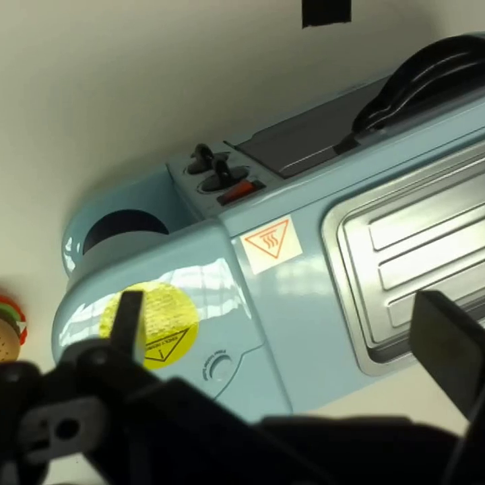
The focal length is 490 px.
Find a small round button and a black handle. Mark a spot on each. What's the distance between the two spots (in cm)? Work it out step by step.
Small round button: pixel (221, 366), depth ~ 34.0 cm
Black handle: pixel (463, 58), depth ~ 31.6 cm
Difference across the image ~ 25.4 cm
Depth difference = 34.0 - 31.6 = 2.4 cm
Total distance = sqrt(difference across the image**2 + depth difference**2) = sqrt(25.4**2 + 2.4**2) = 25.5 cm
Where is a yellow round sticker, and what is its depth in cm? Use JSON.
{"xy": [170, 315], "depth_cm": 32.0}
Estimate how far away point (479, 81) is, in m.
0.320
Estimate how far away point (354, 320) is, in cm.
35.0
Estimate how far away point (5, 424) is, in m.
0.093
